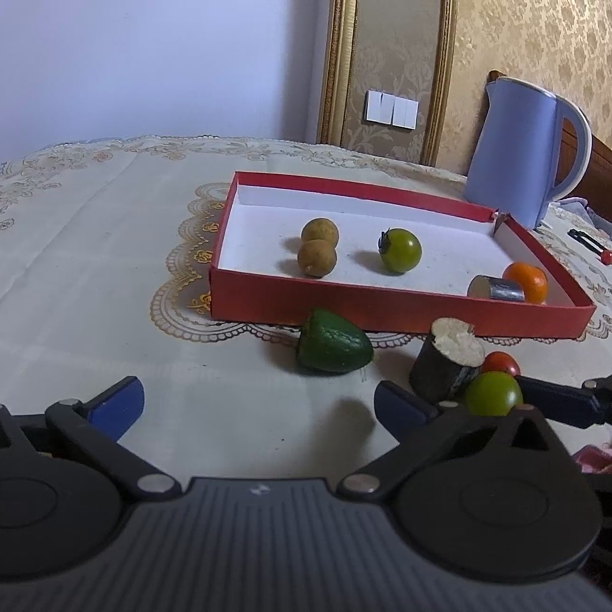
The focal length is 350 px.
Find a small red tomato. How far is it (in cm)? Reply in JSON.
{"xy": [497, 362], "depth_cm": 15.6}
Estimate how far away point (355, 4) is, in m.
0.64
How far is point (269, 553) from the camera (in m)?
0.04
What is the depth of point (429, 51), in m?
0.74
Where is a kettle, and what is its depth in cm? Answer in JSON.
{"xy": [513, 166], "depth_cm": 39.4}
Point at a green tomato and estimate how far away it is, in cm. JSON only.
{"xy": [400, 251], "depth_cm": 23.9}
